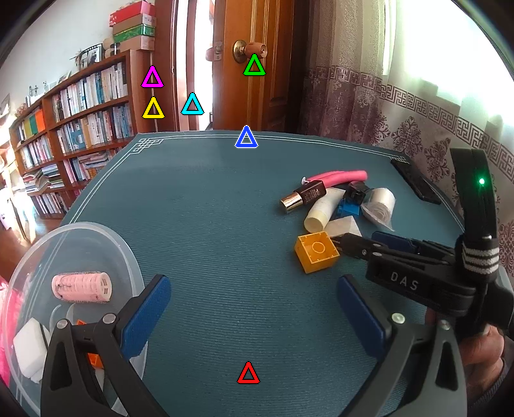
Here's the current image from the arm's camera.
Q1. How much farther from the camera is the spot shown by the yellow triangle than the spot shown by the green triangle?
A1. 463 millimeters

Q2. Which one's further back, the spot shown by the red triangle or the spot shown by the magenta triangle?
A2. the spot shown by the magenta triangle

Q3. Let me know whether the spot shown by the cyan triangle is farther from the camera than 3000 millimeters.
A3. no

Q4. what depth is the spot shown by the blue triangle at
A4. 416 millimeters

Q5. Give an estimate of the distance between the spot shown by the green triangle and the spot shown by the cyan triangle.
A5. 1113 millimeters

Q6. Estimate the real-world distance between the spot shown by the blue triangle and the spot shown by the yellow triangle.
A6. 908 millimeters

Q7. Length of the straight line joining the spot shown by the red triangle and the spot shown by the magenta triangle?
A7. 1296 millimeters

